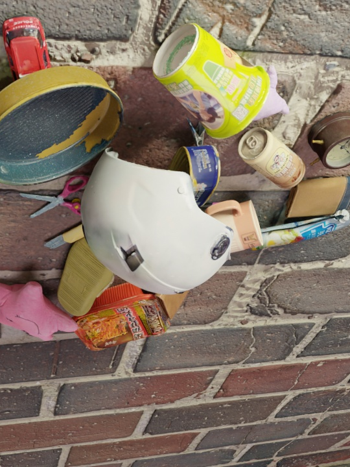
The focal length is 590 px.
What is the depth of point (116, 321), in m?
1.194
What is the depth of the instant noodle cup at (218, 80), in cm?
76.1
